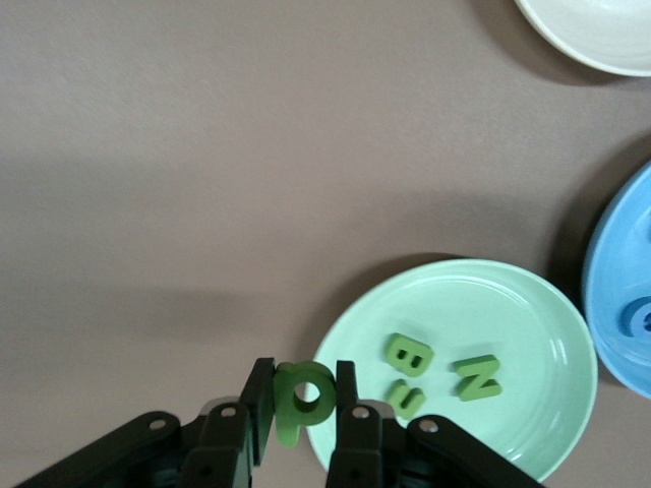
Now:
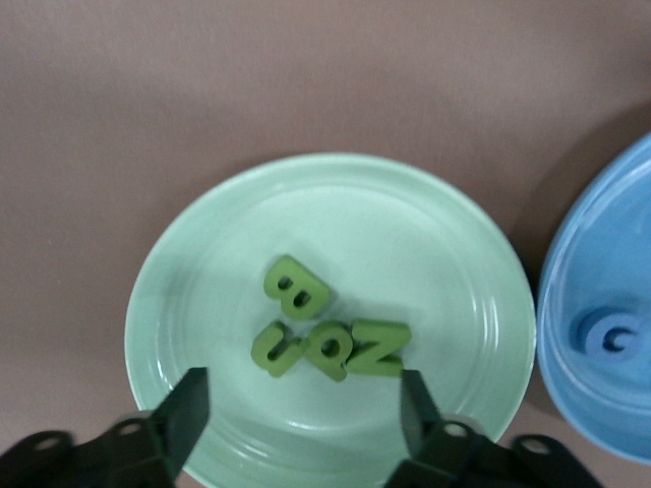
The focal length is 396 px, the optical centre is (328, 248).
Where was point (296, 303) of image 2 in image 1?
[413, 365]
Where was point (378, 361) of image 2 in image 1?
[481, 387]
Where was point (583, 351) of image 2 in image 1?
[631, 335]
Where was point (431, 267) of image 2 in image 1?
[500, 311]
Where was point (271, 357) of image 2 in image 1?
[402, 406]
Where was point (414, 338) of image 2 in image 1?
[501, 364]
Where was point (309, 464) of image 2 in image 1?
hidden
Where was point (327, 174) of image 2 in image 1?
[413, 276]
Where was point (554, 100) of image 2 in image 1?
[553, 172]
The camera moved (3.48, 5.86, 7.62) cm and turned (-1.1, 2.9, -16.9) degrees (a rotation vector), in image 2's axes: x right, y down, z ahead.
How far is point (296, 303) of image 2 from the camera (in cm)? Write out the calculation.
Match in image 1: (413, 365)
Lens distortion: small
Corrected for the turn = (413, 365) rotated by (1.1, -2.9, 16.9) degrees = (356, 373)
Disparity in y = 373 - 303 = 70 px
Pixels from centre = 373 - 248 = 125 px
Depth = (focal length * move down - pixels from centre * move ahead) / disparity = (396 * 5.86 - 125 * 7.62) / 70 = (2320.56 - 952.5) / 70 = 1368.06 / 70 = 19.5 cm
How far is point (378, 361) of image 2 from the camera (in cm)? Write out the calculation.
Match in image 1: (481, 387)
Lens distortion: small
Corrected for the turn = (481, 387) rotated by (1.1, -2.9, 16.9) degrees = (413, 411)
Disparity in y = 411 - 361 = 50 px
Pixels from centre = 411 - 248 = 163 px
Depth = (focal length * move down - pixels from centre * move ahead) / disparity = (396 * 5.86 - 163 * 7.62) / 50 = (2320.56 - 1242.06) / 50 = 1078.5 / 50 = 21.6 cm
